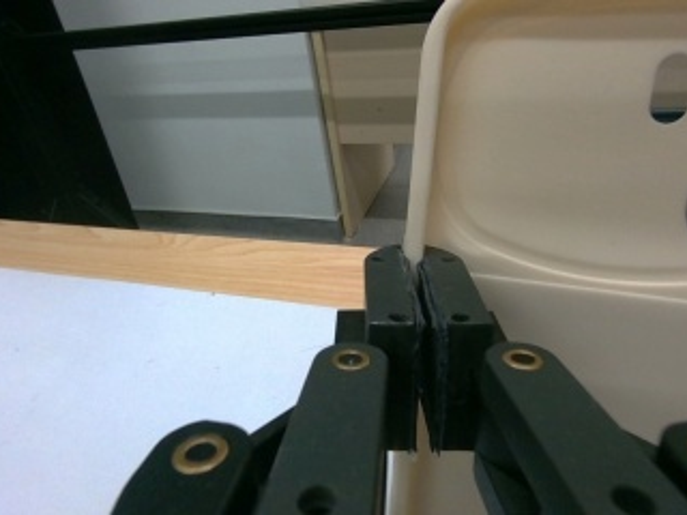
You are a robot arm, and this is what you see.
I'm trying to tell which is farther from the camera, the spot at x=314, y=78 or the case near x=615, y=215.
The spot at x=314, y=78 lies farther out.

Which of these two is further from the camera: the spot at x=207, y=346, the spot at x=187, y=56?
The spot at x=187, y=56 lies farther out.

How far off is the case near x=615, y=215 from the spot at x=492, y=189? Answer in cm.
They're about 3.3 cm apart.

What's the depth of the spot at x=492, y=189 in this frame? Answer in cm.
13.2 cm from the camera.

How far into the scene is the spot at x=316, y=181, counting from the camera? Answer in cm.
About 145.6 cm.

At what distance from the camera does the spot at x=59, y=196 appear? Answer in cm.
Somewhere near 137.6 cm.

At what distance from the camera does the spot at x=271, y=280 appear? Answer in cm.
Close to 34.4 cm.

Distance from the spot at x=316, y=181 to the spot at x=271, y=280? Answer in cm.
Roughly 114.1 cm in a straight line.

